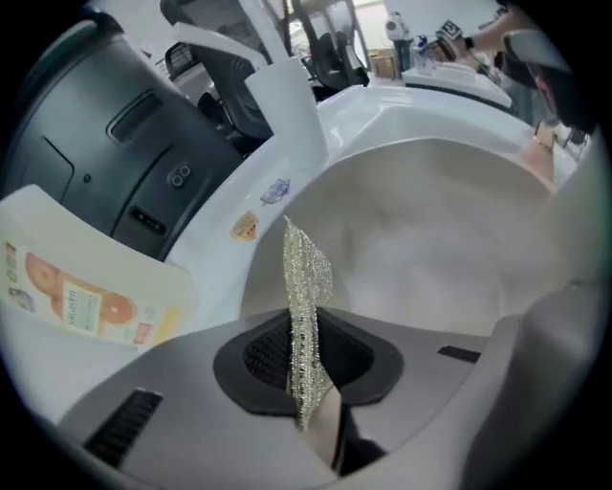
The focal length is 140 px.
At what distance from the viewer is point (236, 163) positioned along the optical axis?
356 millimetres

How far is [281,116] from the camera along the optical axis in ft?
0.36

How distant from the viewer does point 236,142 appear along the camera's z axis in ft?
1.49

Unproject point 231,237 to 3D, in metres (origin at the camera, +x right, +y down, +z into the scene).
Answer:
(-0.085, -0.004, 0.159)

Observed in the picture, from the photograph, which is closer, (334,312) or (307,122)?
(334,312)

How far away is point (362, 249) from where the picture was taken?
6.64 inches

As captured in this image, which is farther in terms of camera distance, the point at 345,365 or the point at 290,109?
the point at 290,109

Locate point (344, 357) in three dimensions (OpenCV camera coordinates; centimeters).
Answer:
(2.3, 6.7, 6.8)

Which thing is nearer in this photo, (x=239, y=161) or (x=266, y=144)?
(x=266, y=144)

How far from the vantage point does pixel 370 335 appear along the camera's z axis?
0.06 metres

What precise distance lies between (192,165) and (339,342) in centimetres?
38.8

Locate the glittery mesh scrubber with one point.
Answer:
[307, 286]

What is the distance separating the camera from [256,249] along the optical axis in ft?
0.41

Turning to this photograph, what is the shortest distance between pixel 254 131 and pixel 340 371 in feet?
1.99

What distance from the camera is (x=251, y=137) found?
1.387 ft

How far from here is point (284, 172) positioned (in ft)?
0.56

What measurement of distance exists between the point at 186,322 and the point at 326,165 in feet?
0.78

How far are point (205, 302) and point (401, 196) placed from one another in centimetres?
26.0
